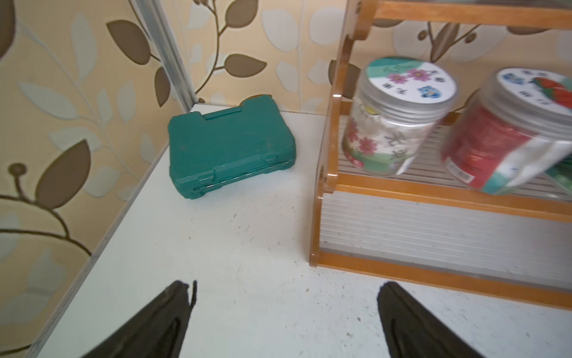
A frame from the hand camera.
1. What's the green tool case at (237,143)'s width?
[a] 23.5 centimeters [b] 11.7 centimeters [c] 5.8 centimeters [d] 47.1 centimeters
[a] 23.5 centimeters
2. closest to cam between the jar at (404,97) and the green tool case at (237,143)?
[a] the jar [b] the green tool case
[a] the jar
